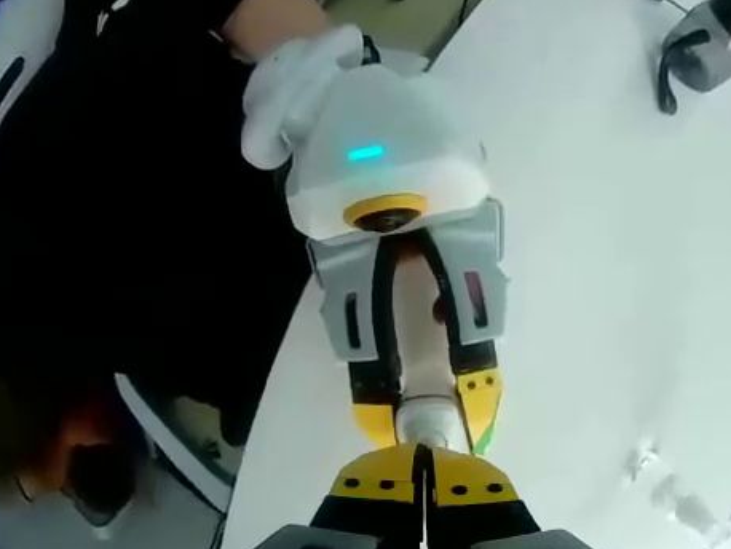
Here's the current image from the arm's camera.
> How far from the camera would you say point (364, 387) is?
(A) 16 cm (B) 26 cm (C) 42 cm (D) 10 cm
A
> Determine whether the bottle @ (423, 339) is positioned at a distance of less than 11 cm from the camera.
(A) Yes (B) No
B
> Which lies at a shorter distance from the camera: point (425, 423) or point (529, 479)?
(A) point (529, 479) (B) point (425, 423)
B
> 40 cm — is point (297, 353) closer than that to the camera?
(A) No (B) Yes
B
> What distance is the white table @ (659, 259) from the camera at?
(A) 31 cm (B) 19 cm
B
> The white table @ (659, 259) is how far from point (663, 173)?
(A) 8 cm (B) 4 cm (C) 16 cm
A
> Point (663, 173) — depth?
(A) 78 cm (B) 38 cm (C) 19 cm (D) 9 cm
C
